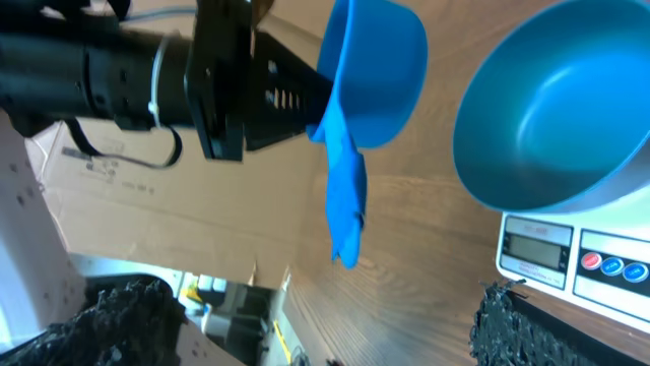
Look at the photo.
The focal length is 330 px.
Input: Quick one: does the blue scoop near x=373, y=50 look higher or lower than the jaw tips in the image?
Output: higher
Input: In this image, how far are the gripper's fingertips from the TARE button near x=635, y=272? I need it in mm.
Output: 266 mm
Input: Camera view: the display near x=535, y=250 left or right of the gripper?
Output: right
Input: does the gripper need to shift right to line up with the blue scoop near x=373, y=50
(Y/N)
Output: Y
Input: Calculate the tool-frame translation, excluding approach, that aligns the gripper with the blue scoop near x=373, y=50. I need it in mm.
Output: right by 23 mm, then up by 63 mm
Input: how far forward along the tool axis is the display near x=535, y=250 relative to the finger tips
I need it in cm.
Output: 18.0 cm
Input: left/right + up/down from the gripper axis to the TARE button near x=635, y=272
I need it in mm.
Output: right by 224 mm, then down by 86 mm
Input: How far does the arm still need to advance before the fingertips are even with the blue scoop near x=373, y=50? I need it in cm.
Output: 9.3 cm
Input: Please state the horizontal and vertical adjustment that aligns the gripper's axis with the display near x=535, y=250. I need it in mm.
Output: right by 198 mm, then down by 114 mm
